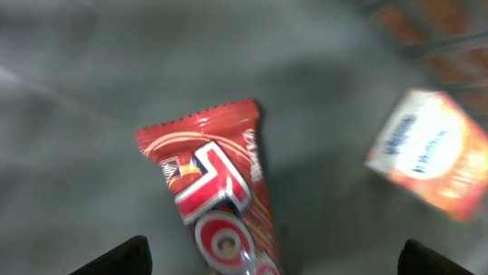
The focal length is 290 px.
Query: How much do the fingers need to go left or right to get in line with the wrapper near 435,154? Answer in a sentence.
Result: I'd say 8.7 centimetres to the right.
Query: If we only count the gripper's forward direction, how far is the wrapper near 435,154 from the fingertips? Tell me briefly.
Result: The wrapper near 435,154: 7.3 centimetres.
